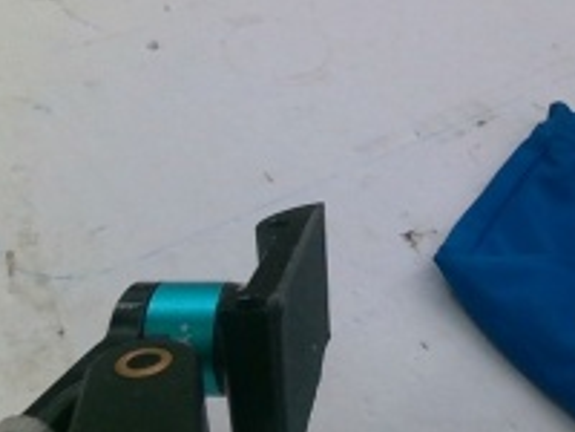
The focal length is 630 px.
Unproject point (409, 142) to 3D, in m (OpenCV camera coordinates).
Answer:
(0.050, -0.030, 0.251)

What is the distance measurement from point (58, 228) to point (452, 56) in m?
0.189

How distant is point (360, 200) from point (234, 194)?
45mm

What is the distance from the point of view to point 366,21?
31.7cm

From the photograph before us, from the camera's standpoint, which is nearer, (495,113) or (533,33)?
(495,113)

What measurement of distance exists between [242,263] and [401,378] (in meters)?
0.065

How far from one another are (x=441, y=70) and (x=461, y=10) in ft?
0.201

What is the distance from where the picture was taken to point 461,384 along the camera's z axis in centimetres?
17.6

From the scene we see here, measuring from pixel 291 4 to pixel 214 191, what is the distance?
0.139m

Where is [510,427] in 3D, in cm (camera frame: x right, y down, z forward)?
(6.3, 6.0, 16.5)

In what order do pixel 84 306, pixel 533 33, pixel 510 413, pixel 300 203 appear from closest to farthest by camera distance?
pixel 510 413
pixel 84 306
pixel 300 203
pixel 533 33

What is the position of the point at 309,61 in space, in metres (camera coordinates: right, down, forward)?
(0.011, -0.070, 0.291)

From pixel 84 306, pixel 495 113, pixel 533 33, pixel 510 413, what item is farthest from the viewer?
pixel 533 33

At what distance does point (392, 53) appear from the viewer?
29.7cm

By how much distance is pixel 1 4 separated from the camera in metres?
0.322

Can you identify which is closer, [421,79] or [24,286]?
[24,286]

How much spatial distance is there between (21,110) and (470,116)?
17.9 cm

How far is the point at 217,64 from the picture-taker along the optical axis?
289 mm

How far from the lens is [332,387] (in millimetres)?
177

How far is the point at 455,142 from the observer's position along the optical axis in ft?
0.825

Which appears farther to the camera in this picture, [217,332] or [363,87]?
[363,87]

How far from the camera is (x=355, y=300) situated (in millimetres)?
198

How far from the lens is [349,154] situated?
0.247 m
